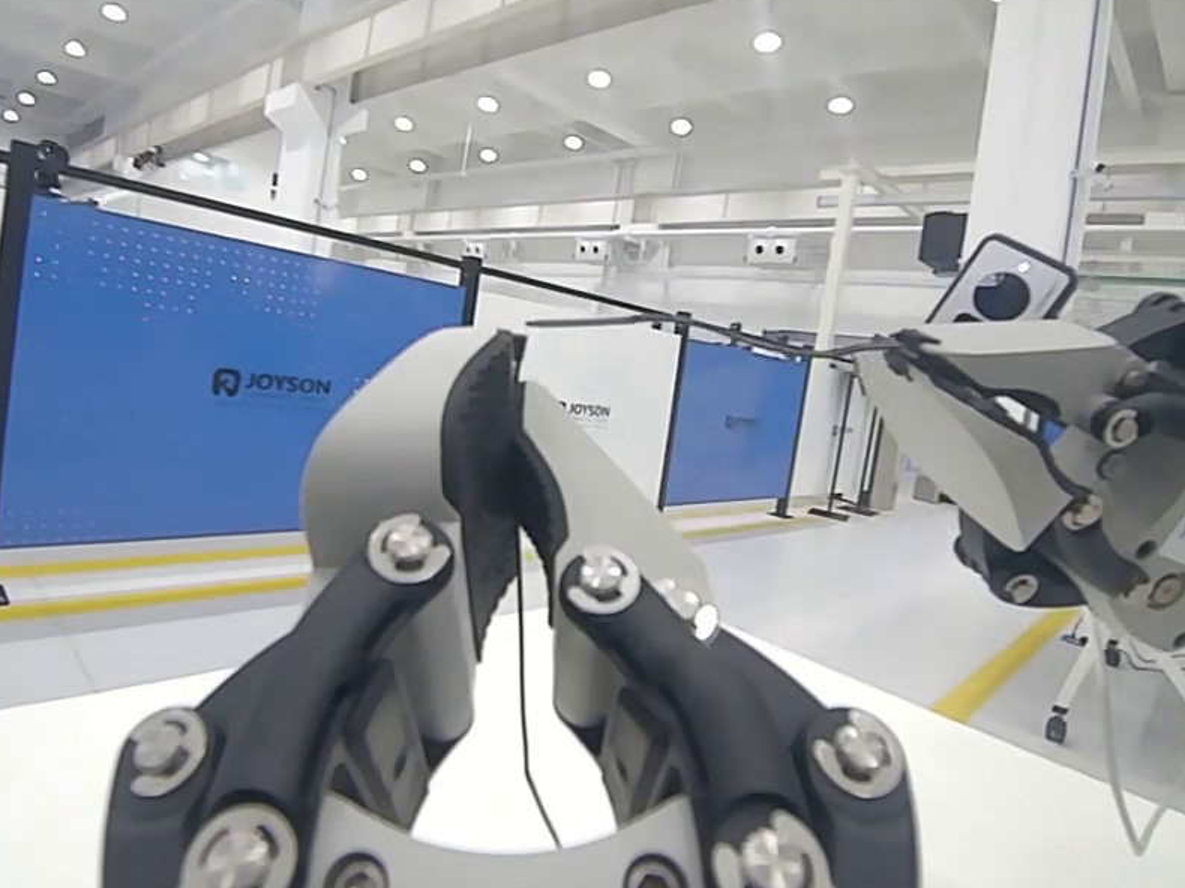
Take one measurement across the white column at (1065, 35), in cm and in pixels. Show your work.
Actual size ≈ 46.5 cm
Opposite edges: (995, 30), (1107, 38)
Size in pixels = √((1107 - 995)² + (38 - 30)²) = 112 px
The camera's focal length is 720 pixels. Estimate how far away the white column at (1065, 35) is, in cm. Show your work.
Depth = focal length · actual size / size in pixels = 720 · 46.5 / 112 = 298.9 cm
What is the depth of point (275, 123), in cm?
670.2
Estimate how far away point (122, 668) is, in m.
1.636
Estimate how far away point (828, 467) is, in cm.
568.6
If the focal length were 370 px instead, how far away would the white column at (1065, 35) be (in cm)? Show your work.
Depth = focal length · actual size / size in pixels = 370 · 46.5 / 112 = 153.6 cm
